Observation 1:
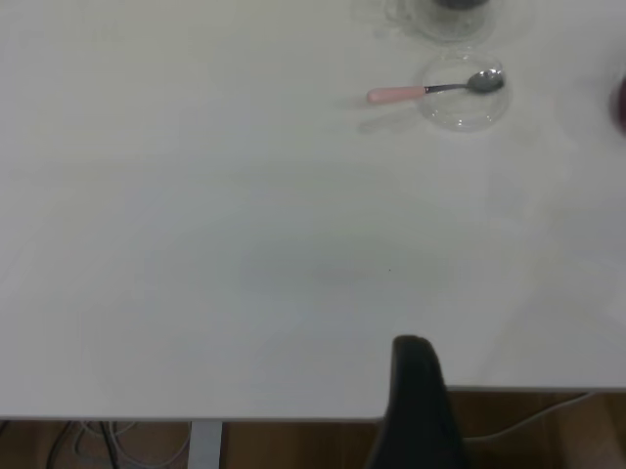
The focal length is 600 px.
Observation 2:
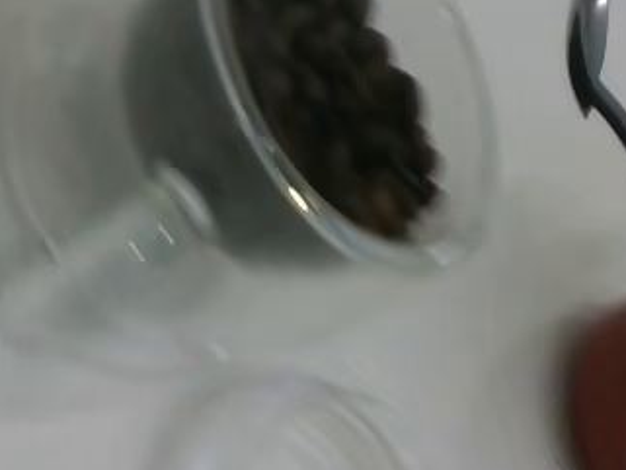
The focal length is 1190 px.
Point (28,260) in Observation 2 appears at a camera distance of 26 centimeters.
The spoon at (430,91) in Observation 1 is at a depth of 57 centimeters.
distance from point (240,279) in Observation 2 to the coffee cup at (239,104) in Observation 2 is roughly 10 centimeters
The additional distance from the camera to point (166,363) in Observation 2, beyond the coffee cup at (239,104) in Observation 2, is 7 centimeters.
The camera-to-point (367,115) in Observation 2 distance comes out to 25 centimeters.
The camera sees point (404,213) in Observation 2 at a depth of 25 centimeters.
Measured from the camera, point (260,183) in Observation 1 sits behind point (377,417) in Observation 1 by 9 centimeters.
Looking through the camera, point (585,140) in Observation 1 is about 54 centimeters away.
